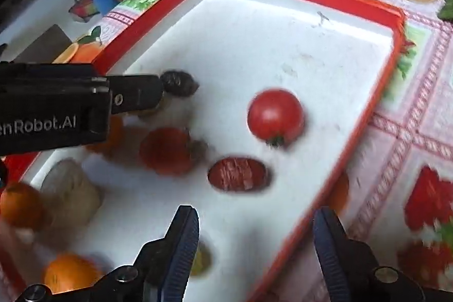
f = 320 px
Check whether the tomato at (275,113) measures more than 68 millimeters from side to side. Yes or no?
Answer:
no
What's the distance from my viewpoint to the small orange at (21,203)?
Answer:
around 168 millimeters
